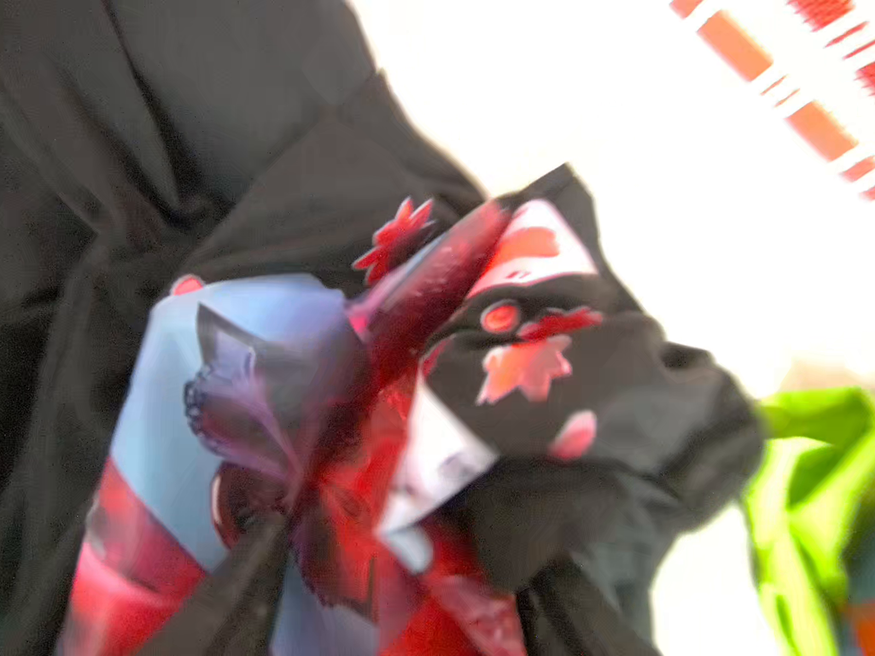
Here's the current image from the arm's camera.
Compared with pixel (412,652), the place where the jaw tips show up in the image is higher.
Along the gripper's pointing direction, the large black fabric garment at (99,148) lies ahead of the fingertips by 5.1 cm.
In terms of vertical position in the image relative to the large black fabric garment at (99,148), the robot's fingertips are further down.
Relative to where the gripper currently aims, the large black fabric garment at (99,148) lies 8.1 cm to the left and 8.3 cm up.
